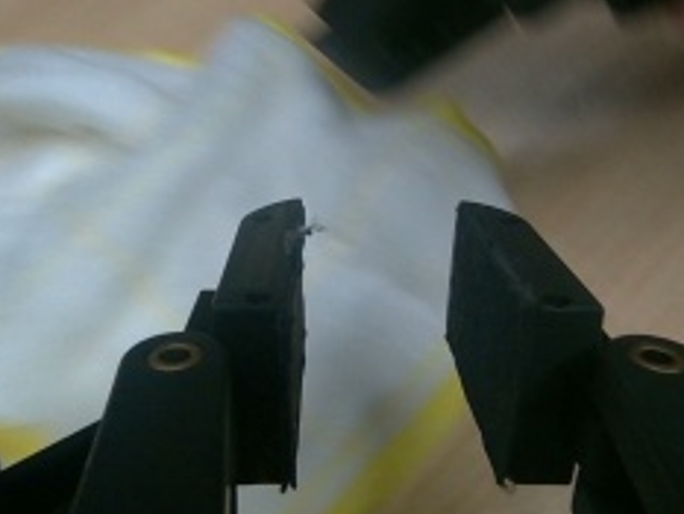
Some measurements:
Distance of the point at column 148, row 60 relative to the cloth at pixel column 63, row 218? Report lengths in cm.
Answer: 6.4 cm
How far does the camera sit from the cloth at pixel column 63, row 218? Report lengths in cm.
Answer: 18.7 cm
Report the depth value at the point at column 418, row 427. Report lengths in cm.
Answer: 14.9 cm
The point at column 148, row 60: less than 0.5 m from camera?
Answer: yep
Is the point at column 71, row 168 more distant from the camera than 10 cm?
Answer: yep
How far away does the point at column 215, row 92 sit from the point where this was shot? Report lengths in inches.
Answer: 7.8 in
